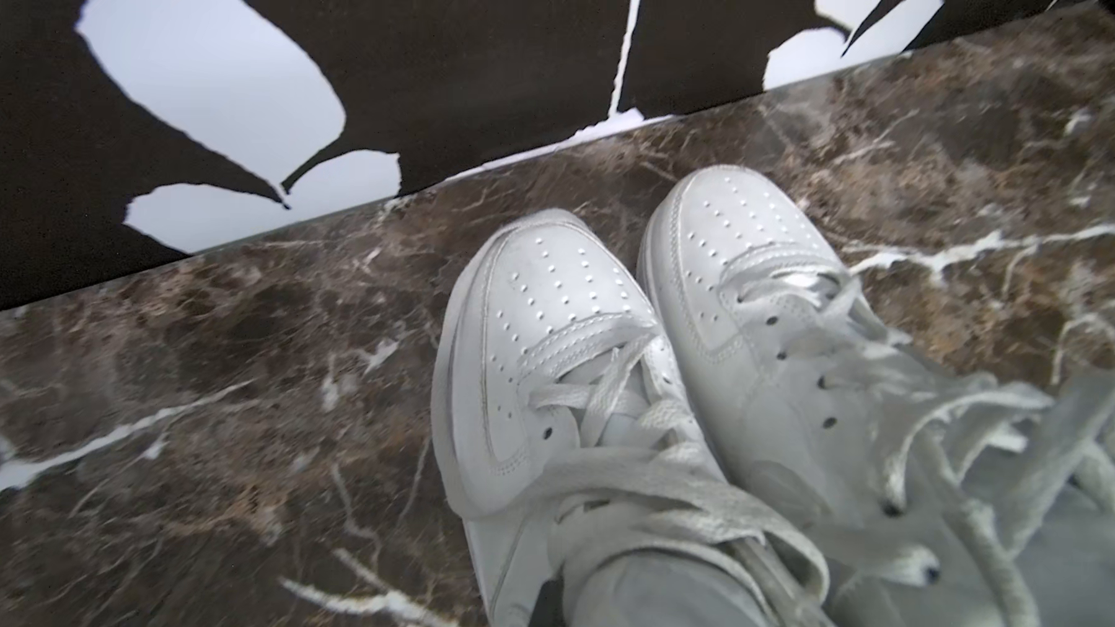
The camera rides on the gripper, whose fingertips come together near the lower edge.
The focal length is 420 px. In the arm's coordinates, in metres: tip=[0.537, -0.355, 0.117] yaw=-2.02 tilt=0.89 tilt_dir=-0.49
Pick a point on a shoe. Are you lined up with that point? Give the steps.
Shoe: at (729, 254)
Where the gripper would land, going straight down: (576, 596)
Error right in the image ≈ 0.069 m
Error up in the image ≈ 0.123 m
Image right, in the arm's axes = (cos(yaw), sin(yaw)) = (cos(-2.02), sin(-2.02)) = (-0.434, -0.901)
Image up, in the arm's axes = (-sin(yaw), cos(yaw)) = (0.901, -0.434)
Move = error right × image right + error up × image up = 0.069 × (-0.434, -0.901) + 0.123 × (0.901, -0.434) = (0.081, -0.116) m
Goal = tip + move = (0.537, -0.355) + (0.081, -0.116) = (0.618, -0.471) m
Length of the move = √(0.081² + (-0.116)²) = 0.141 m
Lined up (within 0.02 m)? 0.141 ≥ 0.02, so no
